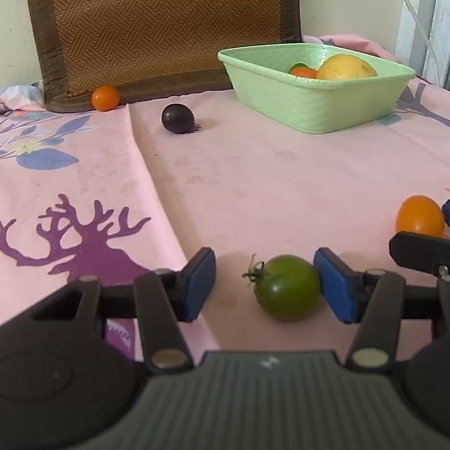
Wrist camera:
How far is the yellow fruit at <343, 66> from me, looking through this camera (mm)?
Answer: From the viewpoint of this photo, the yellow fruit at <343, 66> is 299mm away.
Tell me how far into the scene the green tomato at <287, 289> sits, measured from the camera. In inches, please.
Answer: From where the picture was taken, the green tomato at <287, 289> is about 5.2in away.
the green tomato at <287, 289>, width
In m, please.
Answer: Width-wise, the green tomato at <287, 289> comes in at 0.027m.
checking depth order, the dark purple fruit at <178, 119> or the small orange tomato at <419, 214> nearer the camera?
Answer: The nearer to the camera, of the dark purple fruit at <178, 119> and the small orange tomato at <419, 214>, is the small orange tomato.
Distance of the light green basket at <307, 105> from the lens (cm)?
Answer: The light green basket at <307, 105> lies at roughly 27.9cm from the camera.
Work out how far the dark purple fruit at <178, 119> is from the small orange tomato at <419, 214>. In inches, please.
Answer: In the real scene, the dark purple fruit at <178, 119> and the small orange tomato at <419, 214> are separated by 8.1in, point to point.
